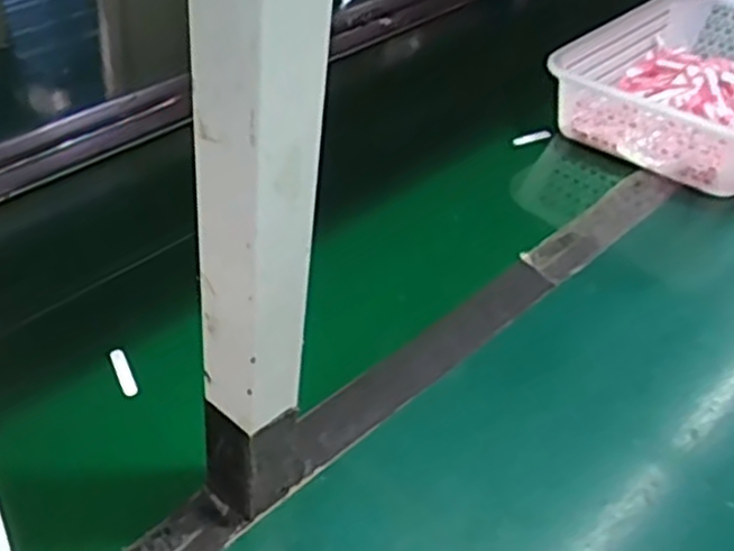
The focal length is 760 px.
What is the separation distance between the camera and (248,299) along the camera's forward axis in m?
0.36

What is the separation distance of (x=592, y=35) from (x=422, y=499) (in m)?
0.66

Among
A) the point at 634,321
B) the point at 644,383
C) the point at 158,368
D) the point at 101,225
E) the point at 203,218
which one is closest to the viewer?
the point at 203,218

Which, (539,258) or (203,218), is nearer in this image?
(203,218)

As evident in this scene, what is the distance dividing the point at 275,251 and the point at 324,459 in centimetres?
23.3

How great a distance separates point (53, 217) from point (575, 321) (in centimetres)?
52.9

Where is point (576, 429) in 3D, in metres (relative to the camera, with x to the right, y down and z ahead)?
(0.157, 0.120, 0.594)

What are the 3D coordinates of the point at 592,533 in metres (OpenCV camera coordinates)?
(0.154, 0.180, 0.528)

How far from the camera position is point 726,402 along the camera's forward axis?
2.155ft

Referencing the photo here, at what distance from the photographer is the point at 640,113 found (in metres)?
0.88

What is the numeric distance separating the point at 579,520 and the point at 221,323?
0.30m

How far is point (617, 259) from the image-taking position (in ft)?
2.71

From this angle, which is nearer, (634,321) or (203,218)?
(203,218)

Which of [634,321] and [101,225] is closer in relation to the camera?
[634,321]

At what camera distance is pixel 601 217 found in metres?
0.85

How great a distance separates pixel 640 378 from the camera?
0.66 meters

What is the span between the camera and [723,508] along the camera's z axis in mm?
563

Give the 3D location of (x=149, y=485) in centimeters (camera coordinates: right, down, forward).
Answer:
(-15.5, 14.9, 51.2)

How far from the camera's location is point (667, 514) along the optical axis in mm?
549

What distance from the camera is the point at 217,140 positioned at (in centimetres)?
33.1

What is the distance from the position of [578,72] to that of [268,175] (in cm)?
68.1

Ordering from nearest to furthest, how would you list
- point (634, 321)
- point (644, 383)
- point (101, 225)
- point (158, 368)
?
point (158, 368) < point (644, 383) < point (634, 321) < point (101, 225)

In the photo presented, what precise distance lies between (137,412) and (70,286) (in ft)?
0.98
